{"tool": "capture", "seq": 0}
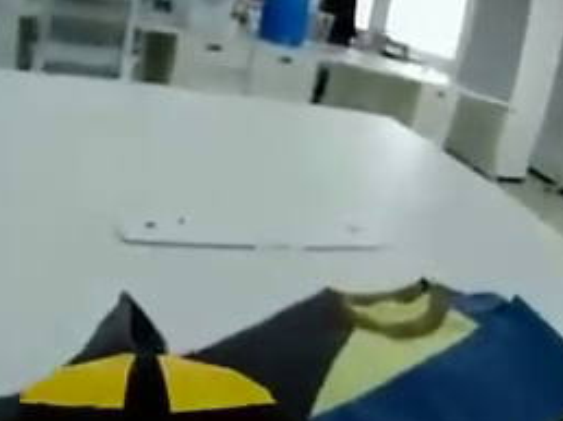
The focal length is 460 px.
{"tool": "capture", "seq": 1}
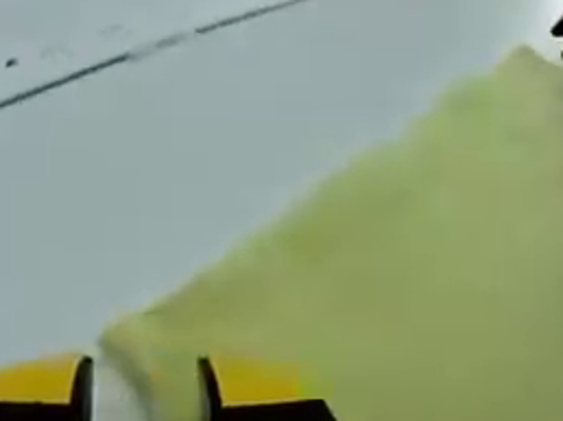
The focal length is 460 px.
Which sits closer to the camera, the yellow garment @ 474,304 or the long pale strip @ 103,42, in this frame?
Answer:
yellow garment
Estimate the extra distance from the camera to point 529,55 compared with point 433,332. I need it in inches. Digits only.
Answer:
6.5
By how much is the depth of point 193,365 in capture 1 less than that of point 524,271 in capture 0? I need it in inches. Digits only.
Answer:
16.0
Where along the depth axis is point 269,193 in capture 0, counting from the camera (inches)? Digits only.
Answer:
22.0
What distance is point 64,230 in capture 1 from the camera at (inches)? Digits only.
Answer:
7.0
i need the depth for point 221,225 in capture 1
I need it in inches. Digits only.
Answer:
7.6
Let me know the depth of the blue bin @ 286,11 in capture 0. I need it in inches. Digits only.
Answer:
99.8
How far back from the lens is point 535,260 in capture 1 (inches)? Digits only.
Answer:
7.8
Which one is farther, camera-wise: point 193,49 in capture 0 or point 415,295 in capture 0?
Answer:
point 193,49 in capture 0
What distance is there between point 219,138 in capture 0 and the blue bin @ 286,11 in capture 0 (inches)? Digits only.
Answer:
83.3
